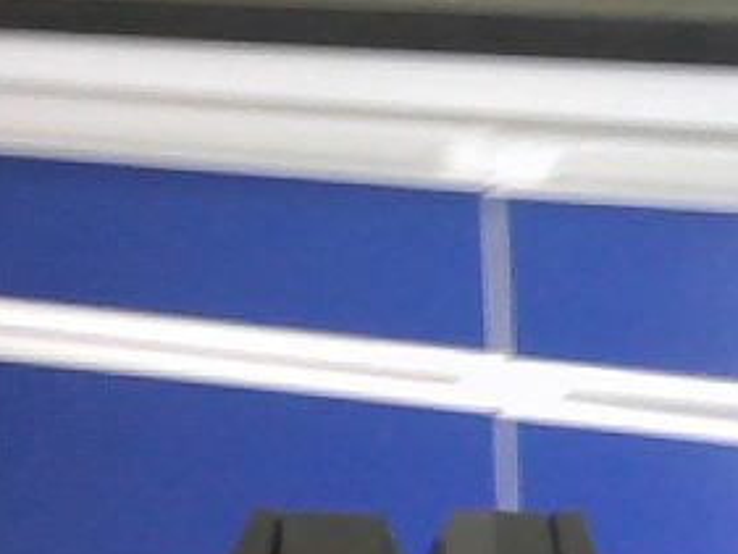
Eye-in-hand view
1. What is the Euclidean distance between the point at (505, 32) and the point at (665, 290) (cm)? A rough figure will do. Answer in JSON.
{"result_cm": 15}
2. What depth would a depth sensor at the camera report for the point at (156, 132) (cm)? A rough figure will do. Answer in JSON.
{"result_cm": 64}
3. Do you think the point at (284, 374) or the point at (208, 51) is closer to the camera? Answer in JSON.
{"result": "point at (208, 51)"}
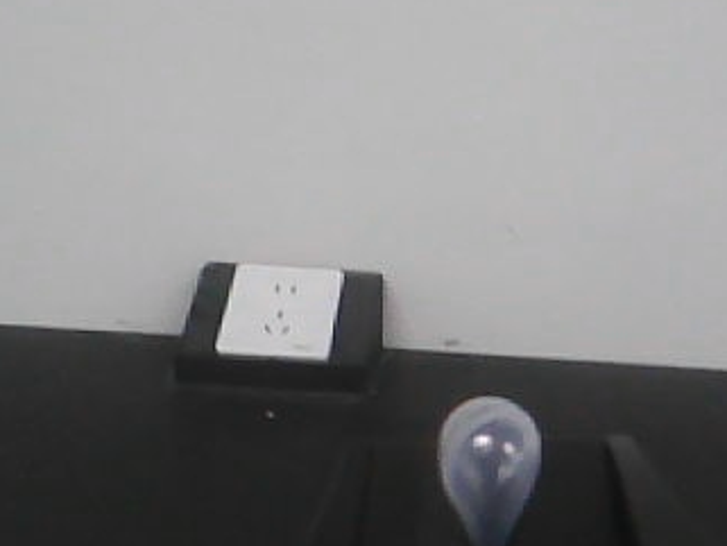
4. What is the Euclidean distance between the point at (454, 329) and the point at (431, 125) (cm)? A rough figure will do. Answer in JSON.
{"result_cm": 17}
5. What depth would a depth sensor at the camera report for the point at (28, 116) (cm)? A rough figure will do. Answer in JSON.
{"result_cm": 90}
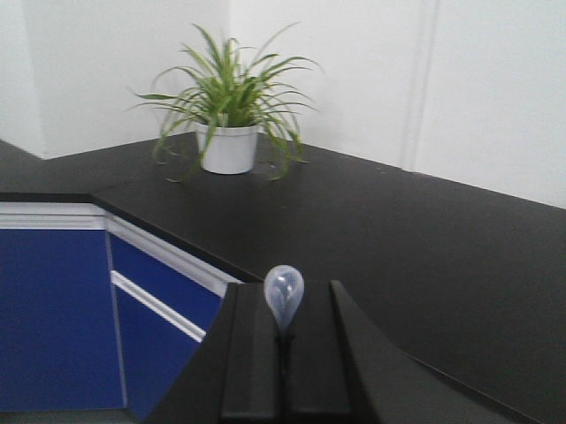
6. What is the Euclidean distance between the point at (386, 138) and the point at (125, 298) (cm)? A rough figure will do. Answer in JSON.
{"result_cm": 83}
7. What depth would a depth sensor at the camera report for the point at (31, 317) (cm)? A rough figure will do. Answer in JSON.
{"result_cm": 108}
